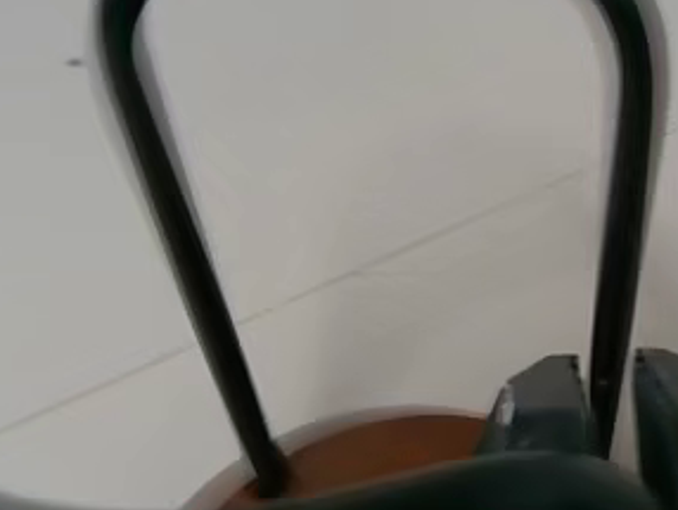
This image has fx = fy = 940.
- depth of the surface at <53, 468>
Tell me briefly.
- The surface at <53, 468> is at a depth of 0.230 m.
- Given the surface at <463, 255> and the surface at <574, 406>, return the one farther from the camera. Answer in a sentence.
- Between the surface at <463, 255> and the surface at <574, 406>, the greater distance from the camera belongs to the surface at <463, 255>.
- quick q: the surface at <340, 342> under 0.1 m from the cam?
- no
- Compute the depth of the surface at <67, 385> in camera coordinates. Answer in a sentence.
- The camera sees the surface at <67, 385> at a depth of 0.250 m.
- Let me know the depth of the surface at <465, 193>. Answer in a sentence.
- From where the picture was taken, the surface at <465, 193> is about 0.276 m away.
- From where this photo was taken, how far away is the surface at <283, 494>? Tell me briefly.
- The camera depth at the surface at <283, 494> is 0.185 m.
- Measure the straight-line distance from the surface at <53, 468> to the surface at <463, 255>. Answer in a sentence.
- The segment joining the surface at <53, 468> and the surface at <463, 255> has a length of 0.116 m.
